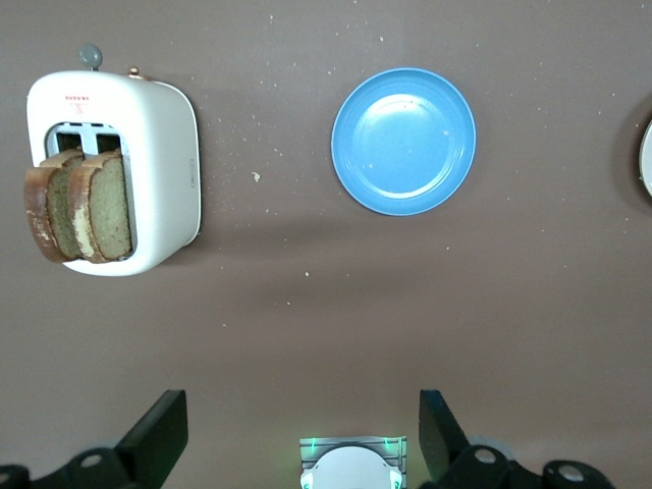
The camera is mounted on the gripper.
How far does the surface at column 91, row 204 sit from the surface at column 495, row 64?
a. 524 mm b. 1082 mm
a.
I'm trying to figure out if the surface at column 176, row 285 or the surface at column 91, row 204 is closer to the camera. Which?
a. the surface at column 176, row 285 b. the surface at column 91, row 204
b.
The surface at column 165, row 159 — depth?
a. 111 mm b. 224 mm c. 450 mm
c.
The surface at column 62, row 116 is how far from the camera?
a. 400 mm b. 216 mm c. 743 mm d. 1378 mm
a.
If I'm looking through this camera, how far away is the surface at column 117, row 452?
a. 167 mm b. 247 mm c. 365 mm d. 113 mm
d.
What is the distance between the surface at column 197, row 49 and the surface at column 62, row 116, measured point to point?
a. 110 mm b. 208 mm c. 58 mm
b.
